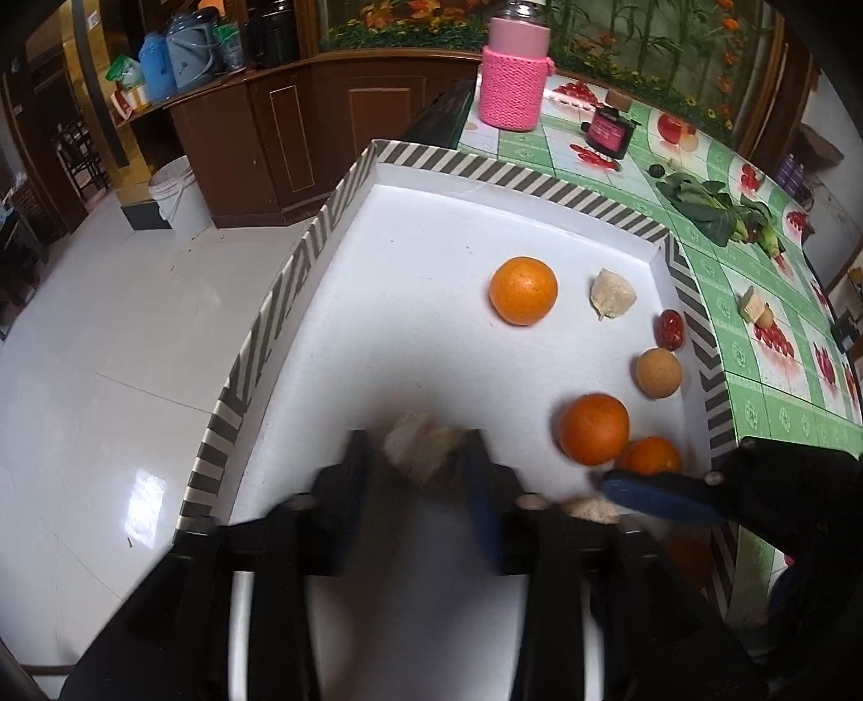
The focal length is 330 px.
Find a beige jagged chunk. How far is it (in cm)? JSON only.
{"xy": [424, 448], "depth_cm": 10.6}
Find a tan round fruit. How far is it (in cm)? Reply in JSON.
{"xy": [657, 373], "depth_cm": 13.5}
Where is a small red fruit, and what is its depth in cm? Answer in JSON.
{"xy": [670, 329], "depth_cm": 15.8}
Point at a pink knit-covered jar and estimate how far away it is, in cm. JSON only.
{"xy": [515, 81], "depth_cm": 26.1}
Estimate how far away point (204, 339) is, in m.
1.054
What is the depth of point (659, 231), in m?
0.181
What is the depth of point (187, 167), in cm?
113.9
